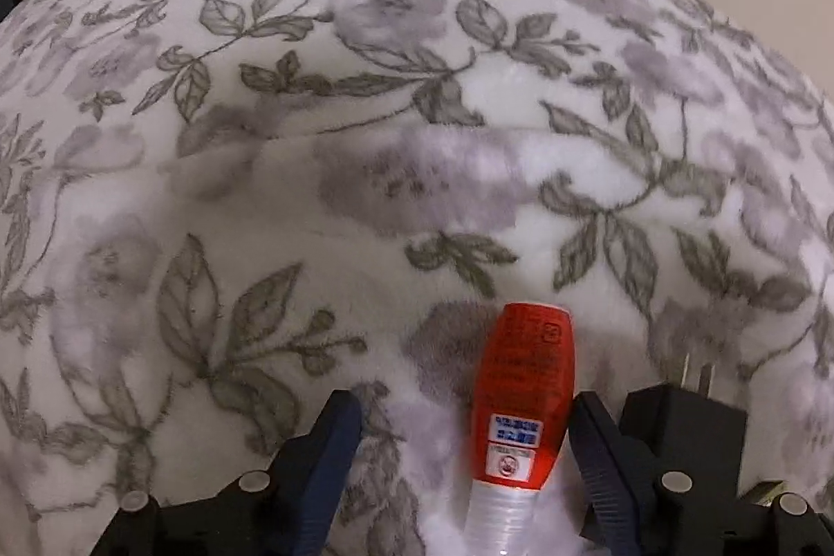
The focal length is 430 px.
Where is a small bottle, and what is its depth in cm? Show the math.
Location: (525, 373)
Edge pixels: (472, 423), (563, 438)
Size in the image = sqrt((563 - 472)^2 + (438 - 423)^2) = 92 px
Actual size ≈ 2.5 cm
Distance from the camera = focal length * actual size / size in the image = 430 * 2.5 / 92 = 11.7 cm
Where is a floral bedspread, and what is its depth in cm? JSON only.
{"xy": [264, 158], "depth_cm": 13.8}
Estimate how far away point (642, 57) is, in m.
0.194
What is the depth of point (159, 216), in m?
0.130
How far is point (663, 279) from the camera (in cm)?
14.8
